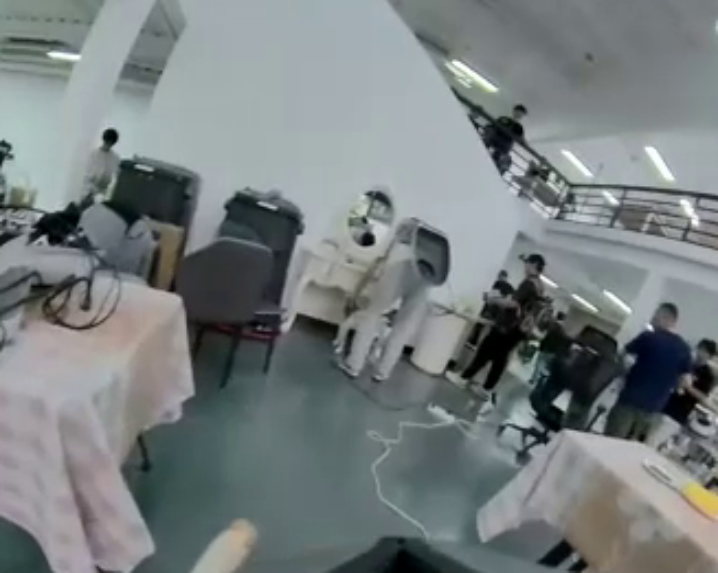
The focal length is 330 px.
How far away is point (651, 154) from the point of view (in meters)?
4.236

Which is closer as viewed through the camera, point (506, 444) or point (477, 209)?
point (506, 444)

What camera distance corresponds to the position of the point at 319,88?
289.3 cm

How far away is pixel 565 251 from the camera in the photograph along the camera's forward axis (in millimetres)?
5015

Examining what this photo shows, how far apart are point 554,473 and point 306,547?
0.847 m

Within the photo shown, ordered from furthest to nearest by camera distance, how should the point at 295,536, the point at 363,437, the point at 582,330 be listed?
the point at 582,330 > the point at 363,437 > the point at 295,536

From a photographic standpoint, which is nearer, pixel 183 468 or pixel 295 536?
pixel 295 536

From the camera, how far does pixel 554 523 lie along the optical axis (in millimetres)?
627

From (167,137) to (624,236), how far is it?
17.738 feet

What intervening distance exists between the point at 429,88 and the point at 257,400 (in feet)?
10.345

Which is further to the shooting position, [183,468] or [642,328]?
[642,328]

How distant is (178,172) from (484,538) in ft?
9.028

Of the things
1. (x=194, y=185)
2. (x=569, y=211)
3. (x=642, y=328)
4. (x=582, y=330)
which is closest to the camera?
(x=582, y=330)

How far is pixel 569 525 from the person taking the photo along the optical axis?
23.09 inches

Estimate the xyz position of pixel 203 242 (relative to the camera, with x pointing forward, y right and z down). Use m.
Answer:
(2.889, -1.359, -0.421)

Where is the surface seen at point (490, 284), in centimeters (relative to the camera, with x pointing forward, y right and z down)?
(371.6, 152.4, -7.0)

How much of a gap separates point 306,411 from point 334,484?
58.9 cm

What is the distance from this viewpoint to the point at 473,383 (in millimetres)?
3325

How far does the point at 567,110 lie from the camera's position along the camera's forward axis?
202.22 inches

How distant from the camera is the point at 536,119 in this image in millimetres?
5743

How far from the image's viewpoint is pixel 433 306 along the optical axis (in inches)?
137.55

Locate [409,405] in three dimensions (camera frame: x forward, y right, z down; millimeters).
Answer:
(2359, 376, 890)

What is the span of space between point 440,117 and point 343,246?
160.9 cm
